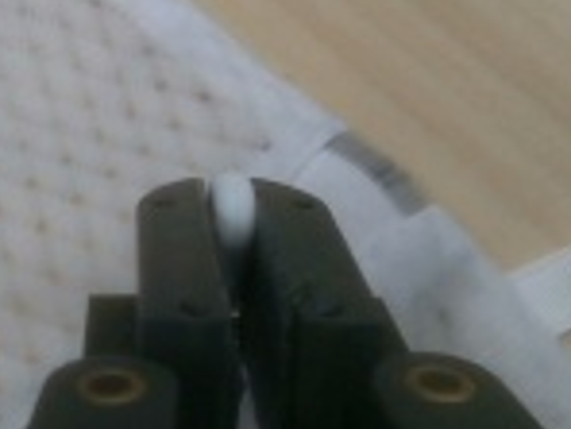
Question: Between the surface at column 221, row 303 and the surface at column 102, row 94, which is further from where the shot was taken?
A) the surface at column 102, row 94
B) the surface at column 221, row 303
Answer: A) the surface at column 102, row 94

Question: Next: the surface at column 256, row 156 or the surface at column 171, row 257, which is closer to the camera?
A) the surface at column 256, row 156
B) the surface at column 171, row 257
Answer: B) the surface at column 171, row 257

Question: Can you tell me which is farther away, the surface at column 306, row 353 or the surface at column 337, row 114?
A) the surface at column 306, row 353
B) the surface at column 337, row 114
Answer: B) the surface at column 337, row 114

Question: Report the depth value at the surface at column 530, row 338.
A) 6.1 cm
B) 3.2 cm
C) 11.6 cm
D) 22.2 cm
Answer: C) 11.6 cm

